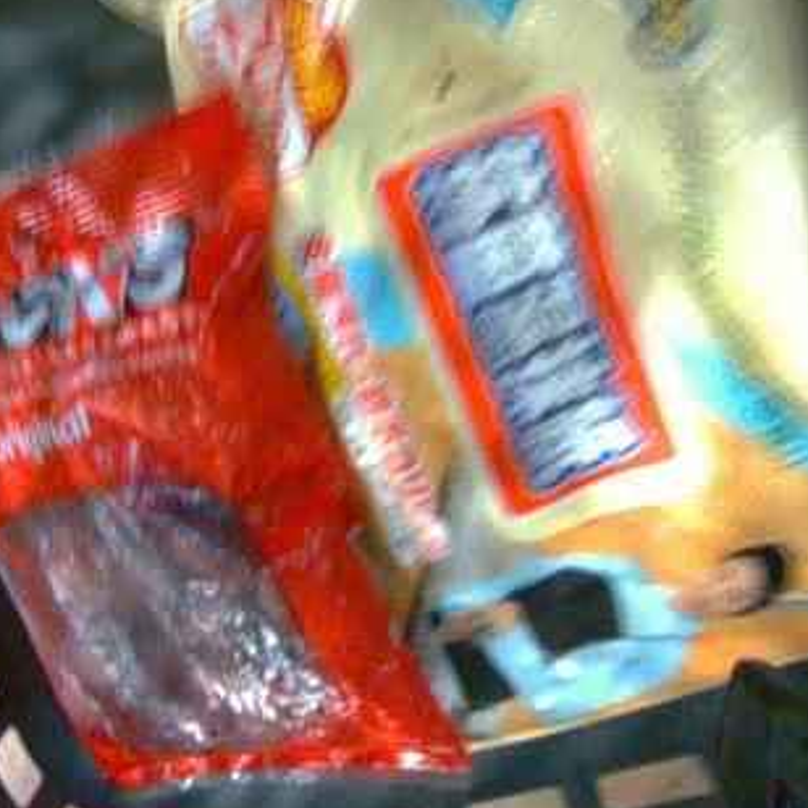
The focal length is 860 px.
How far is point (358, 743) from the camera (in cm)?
19.9
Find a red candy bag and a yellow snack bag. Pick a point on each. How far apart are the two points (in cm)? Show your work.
Red candy bag: pixel (74, 318), depth ≈ 18.3 cm
Yellow snack bag: pixel (541, 127), depth ≈ 16.6 cm
Gap in the image plane ≈ 10.2 cm
Depth gap = 18.3 - 16.6 = 1.7 cm
Total distance = √(gap in the image plane² + depth gap²) = √(10.2² + 1.7²) = 10.3 cm
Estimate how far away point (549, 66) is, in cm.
15.8
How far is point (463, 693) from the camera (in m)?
0.213
